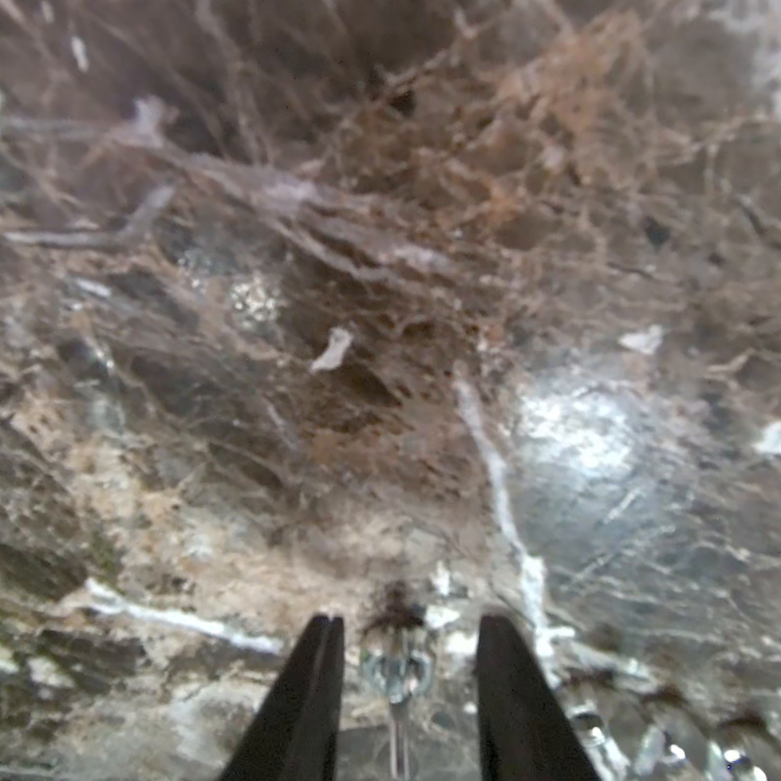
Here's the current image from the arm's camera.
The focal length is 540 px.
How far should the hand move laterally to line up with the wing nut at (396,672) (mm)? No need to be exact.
3 left
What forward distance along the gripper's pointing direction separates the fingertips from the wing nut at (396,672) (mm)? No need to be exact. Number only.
12
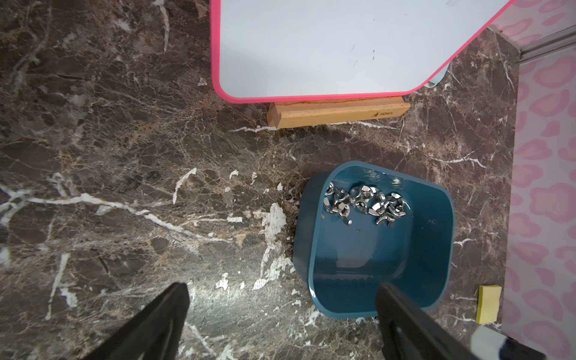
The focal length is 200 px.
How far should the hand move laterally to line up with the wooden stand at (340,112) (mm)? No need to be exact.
65 right
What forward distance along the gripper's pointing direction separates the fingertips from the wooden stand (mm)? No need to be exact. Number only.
169
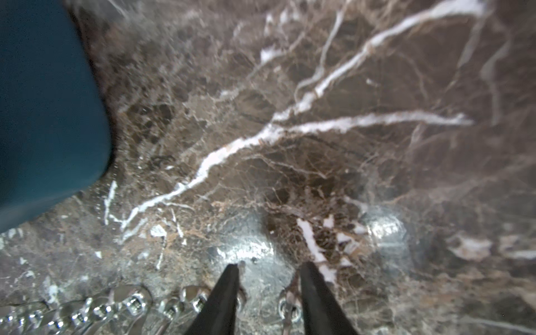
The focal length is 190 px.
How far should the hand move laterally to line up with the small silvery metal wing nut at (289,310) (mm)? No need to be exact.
14 right
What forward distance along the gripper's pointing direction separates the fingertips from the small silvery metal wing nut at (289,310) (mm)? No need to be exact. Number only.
6
